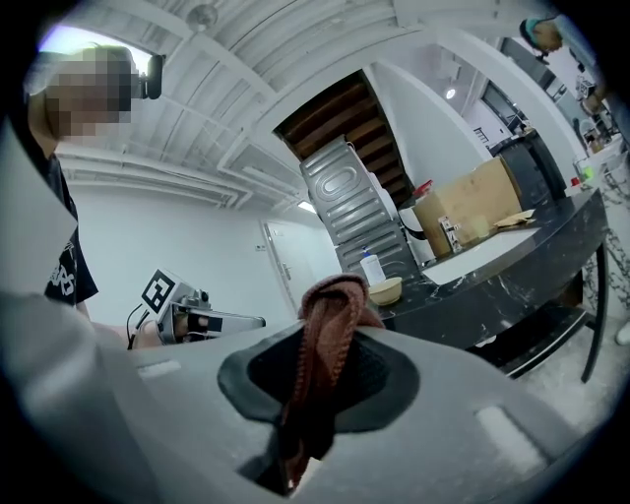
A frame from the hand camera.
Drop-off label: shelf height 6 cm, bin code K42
> Camera-to-spot at [390, 305] range?
Approx. 37.3 cm.
> Can you see whether the spot at [212, 324] or the spot at [405, 288] is farther from the camera?
The spot at [405, 288].
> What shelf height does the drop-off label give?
6 cm
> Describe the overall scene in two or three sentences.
A gripper holds a reddish-brown piece of fabric in a bright indoor room with white walls and a white ceiling with exposed beams and pipes. Beyond it is a dark marbled table with several things on it, including a cardboard box. A person whose face is pixelated stands on the left, and wooden stairs rise in the background.
> Camera-to-spot at [409, 285] range?
Approx. 45.5 cm.
> Please report the distance between the lens and the bowl at pixel [385, 289].
Approx. 37.4 cm.
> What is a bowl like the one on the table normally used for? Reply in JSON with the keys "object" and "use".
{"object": "bowl", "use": "holding food or small items"}
